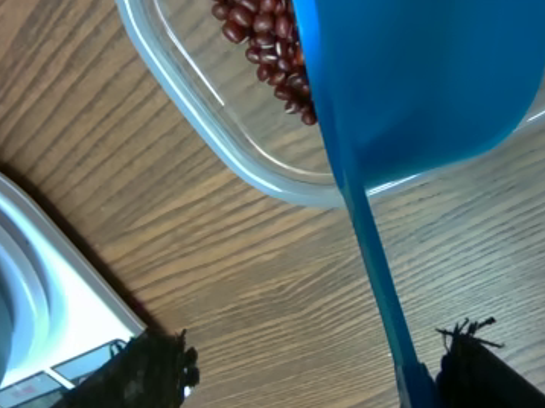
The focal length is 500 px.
Which way is the small white scale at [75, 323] from the fingertips, left or right, and how far (cm)? No need to be exact. Number only. Positive means left.
+14
What is the distance between the camera and the small white scale (cm)? No need to be exact. Number only.
29
